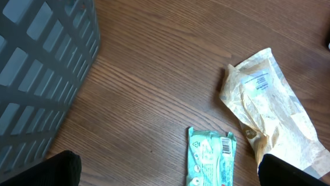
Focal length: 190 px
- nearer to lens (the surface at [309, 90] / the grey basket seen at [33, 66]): the grey basket seen at [33, 66]
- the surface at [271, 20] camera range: 38 cm
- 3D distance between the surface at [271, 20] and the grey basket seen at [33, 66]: 41 cm
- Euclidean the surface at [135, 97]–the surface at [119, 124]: 5 cm
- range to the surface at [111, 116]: 31 cm
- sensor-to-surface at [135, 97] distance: 32 cm
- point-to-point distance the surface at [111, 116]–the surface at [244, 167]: 24 cm
